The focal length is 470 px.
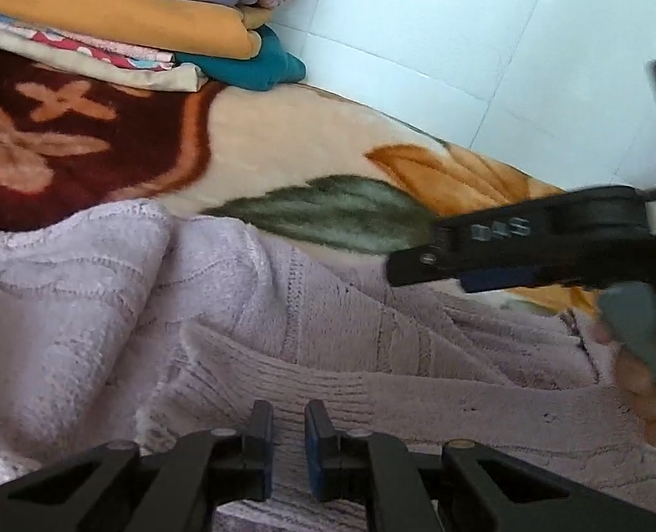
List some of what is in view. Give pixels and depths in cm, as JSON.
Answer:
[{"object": "lilac knit", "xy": [341, 322], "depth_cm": 22.2}]

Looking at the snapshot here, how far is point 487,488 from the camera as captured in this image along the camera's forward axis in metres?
0.074

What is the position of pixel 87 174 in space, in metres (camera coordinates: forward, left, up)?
(0.283, 0.159, 0.064)

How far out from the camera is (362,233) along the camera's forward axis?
1.234ft

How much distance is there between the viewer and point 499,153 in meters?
0.814

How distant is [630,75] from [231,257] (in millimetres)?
879

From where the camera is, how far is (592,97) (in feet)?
2.444

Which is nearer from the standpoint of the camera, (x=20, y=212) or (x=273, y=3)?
(x=20, y=212)

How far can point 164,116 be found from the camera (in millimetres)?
417

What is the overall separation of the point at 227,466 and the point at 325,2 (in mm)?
729

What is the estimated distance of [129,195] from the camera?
0.275 m

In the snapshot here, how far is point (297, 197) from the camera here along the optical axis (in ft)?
1.294

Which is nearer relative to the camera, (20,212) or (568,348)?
(20,212)

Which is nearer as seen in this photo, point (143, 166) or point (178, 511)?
point (178, 511)

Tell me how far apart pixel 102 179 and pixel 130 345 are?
0.166 m

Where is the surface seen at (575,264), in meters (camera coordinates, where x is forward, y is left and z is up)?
(0.167, -0.097, 0.002)

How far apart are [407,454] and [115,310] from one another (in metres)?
0.108

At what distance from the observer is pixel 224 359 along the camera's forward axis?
0.175 metres
